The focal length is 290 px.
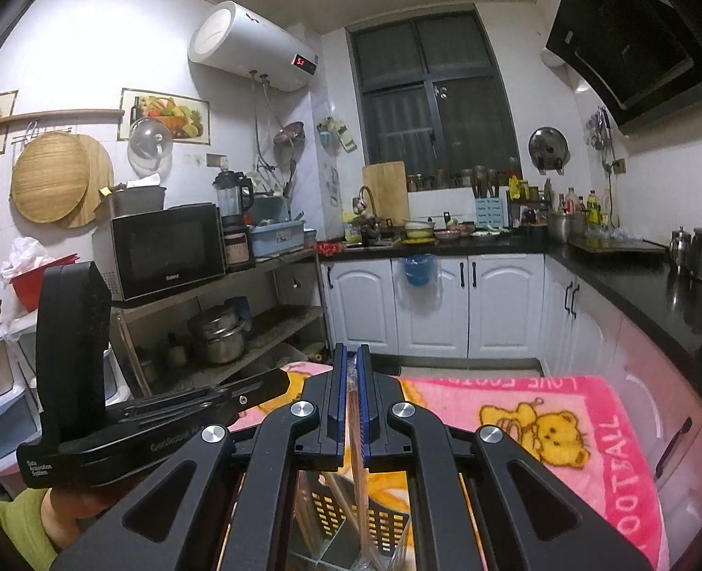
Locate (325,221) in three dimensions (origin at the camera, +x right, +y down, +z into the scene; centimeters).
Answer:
(-17.5, -44.6, 193.4)

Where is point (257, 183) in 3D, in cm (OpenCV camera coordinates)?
(-60.1, -65.1, 166.2)

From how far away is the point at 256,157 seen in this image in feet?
5.391

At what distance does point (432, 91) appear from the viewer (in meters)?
1.713

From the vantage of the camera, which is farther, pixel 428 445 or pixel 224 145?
pixel 224 145

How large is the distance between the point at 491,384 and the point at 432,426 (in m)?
0.560

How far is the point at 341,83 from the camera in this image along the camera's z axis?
1853 millimetres

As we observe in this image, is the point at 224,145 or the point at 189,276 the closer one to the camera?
the point at 189,276

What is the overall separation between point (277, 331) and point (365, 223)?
90.5 centimetres

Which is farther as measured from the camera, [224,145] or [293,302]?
[293,302]

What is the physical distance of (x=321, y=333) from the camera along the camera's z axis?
1730 millimetres

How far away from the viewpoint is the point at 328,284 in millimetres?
1700

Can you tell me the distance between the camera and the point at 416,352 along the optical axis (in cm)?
159.8

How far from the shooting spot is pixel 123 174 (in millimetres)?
872

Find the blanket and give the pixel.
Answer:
(584, 423)

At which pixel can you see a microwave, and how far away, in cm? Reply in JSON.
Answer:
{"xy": [165, 252], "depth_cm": 77.0}

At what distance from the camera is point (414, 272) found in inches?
54.83

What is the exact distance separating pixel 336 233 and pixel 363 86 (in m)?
1.282

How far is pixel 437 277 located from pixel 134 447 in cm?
145.7
